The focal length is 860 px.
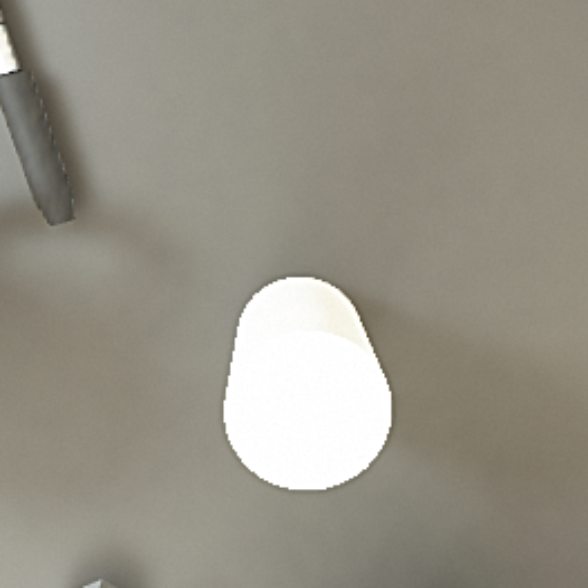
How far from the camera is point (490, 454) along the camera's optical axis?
281 mm

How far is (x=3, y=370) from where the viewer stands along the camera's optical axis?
0.893 feet

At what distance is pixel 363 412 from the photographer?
20.1 centimetres

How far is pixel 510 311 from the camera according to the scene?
10.71 inches

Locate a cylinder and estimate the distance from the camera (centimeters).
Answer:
(305, 387), 19.9 centimeters

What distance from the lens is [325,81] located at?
259 millimetres

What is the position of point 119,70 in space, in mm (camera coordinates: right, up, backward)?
(-49, 62, -257)

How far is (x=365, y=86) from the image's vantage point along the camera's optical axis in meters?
0.259

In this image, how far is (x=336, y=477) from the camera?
203 millimetres

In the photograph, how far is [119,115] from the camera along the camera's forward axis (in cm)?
25.9

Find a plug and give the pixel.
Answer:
[21,103]
